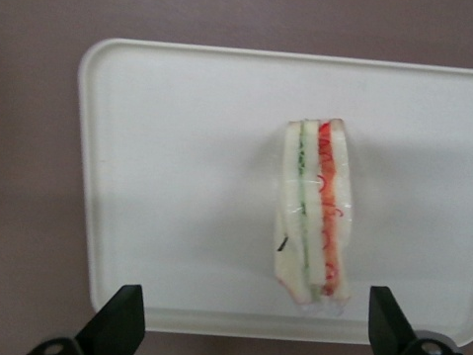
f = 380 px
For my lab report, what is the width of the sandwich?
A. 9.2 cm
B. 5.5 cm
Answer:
B
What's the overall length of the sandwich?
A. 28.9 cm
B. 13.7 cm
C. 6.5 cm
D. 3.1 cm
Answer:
B
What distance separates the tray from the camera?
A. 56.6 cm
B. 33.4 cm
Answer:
B
